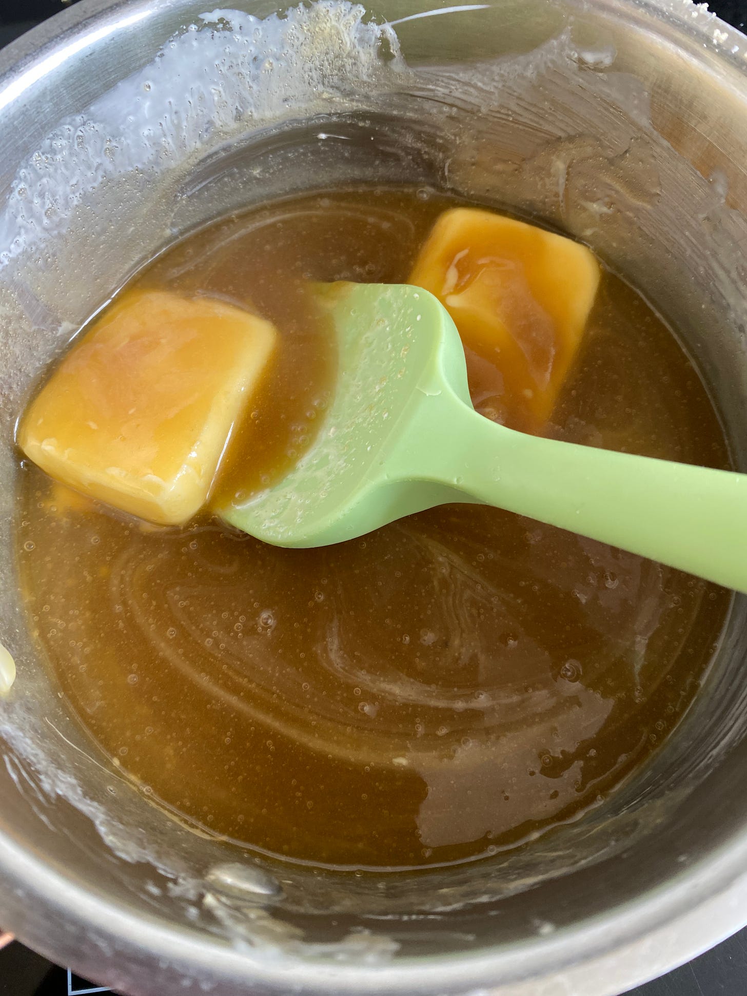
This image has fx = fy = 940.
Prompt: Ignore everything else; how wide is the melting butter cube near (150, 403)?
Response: Roughly 0.039 m.

